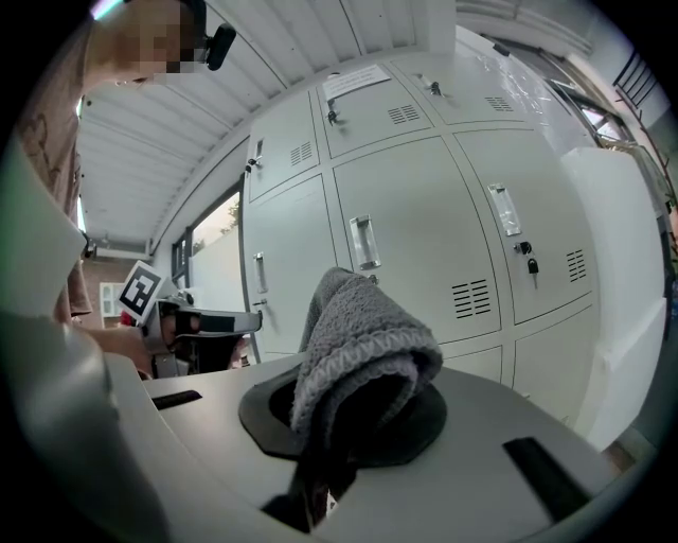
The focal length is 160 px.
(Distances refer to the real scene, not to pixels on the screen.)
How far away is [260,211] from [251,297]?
9.90 inches

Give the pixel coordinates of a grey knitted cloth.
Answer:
[366,345]

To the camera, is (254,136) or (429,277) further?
(254,136)

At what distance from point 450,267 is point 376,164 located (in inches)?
10.28

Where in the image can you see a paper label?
(355, 80)

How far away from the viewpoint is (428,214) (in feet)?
0.89

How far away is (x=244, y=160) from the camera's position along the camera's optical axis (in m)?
1.44

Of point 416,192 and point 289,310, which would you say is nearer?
point 416,192

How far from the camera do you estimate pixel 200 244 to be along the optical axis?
201.7cm

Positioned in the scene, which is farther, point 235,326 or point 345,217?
point 345,217

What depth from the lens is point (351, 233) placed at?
0.32 metres

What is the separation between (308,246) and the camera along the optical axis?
356 millimetres

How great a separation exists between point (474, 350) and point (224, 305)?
2279 mm

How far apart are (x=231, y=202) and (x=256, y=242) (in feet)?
6.39

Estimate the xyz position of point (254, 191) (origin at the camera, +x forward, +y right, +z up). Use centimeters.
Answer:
(44.2, -28.5, 24.9)

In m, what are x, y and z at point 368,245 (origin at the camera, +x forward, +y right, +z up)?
(0.309, 0.047, 0.047)

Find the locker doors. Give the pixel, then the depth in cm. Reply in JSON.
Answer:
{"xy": [418, 239], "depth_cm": 27.5}

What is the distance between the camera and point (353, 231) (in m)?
0.32

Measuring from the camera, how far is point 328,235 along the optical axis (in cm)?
34.0

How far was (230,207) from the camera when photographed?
1.72 metres
